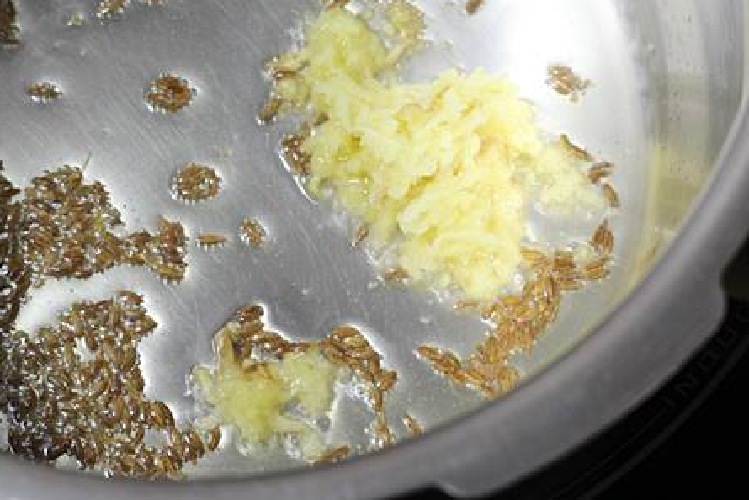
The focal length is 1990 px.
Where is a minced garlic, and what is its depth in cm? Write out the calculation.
Position in the image: (428, 157)
Edge pixels: (286, 56), (522, 231)
Size in the image = sqrt((522 - 286)**2 + (231 - 56)**2) = 294 px
Physical size ~ 5.6 cm
Depth = focal length * physical size / size in the image = 1990 * 5.6 / 294 = 37.9 cm
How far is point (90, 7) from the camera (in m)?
0.41
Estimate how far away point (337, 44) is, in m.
0.39
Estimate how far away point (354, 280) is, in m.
0.37
